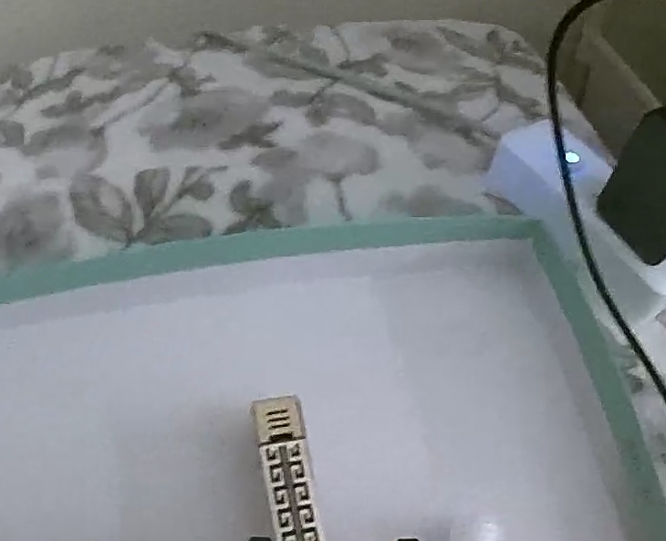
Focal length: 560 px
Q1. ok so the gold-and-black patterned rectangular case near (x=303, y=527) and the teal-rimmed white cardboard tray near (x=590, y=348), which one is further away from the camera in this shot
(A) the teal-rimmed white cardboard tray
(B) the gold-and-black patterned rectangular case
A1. A

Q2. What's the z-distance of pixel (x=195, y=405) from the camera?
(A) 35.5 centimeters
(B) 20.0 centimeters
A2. B

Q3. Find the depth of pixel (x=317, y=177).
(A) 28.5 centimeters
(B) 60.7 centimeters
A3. A

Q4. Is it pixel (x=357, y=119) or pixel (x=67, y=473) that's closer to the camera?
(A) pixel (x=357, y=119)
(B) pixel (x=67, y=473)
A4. B

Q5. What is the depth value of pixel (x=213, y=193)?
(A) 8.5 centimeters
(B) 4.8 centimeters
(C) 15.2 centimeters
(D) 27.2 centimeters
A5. D

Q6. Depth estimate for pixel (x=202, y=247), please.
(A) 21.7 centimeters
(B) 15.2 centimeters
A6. A

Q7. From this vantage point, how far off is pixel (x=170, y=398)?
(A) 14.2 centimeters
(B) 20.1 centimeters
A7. B

